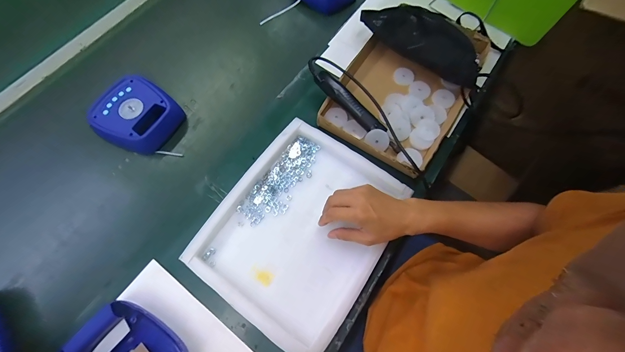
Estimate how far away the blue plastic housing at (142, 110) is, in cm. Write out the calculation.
Edges: (104, 92), (166, 142)
True span across the line of sight ≈ 18.1 cm
Span in the image = √((166 - 104)² + (142 - 92)²) = 80 px
Focal length ≈ 260 px
Distance from the camera = focal length · true span / span in the image = 260 · 18.1 / 80 = 58.8 cm
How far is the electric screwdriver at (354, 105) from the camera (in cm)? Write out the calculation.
Edges: (323, 69), (384, 131)
True span across the line of sight ≈ 19.3 cm
Span in the image = √((384 - 323)² + (131 - 69)²) = 87 px
Distance from the camera = focal length · true span / span in the image = 260 · 19.3 / 87 = 57.7 cm
